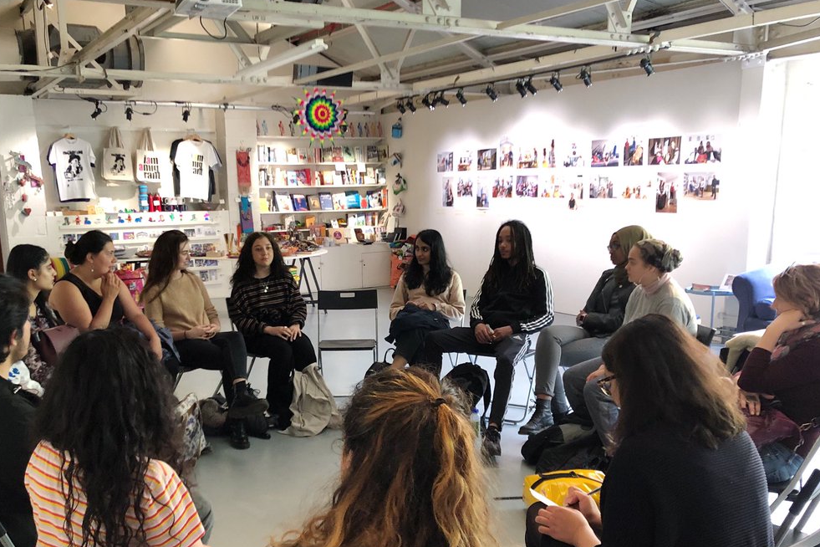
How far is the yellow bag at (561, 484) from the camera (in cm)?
285.2
